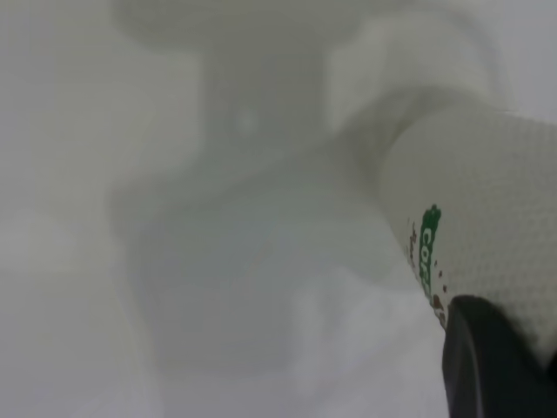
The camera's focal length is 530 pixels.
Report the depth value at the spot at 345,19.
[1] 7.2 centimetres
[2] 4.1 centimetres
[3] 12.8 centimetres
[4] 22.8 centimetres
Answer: 4
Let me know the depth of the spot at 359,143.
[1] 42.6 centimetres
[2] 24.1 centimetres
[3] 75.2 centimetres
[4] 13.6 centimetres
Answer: 2
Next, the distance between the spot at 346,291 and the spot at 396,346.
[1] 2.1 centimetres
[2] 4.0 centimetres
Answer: 2
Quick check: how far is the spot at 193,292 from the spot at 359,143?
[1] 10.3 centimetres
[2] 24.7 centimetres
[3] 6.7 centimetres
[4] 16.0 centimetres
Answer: 1
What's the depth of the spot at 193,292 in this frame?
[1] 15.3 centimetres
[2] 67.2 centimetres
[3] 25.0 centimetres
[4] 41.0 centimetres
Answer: 3
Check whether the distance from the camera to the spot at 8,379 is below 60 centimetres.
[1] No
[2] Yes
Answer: 2
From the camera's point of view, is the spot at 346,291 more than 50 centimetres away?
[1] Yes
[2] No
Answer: 2
